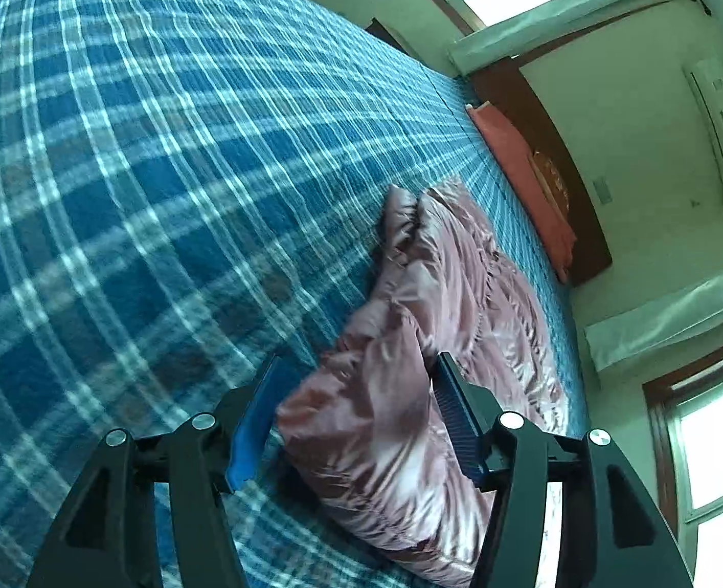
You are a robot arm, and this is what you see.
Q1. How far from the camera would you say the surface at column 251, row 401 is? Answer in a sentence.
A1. From where the picture was taken, the surface at column 251, row 401 is about 8.4 cm away.

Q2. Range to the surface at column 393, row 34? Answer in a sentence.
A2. The distance between the lens and the surface at column 393, row 34 is 123.8 cm.

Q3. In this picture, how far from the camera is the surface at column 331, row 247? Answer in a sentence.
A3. The surface at column 331, row 247 appears at a camera distance of 17.6 cm.

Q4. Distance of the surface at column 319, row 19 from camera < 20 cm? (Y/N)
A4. N

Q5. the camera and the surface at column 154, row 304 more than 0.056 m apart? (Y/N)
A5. Y

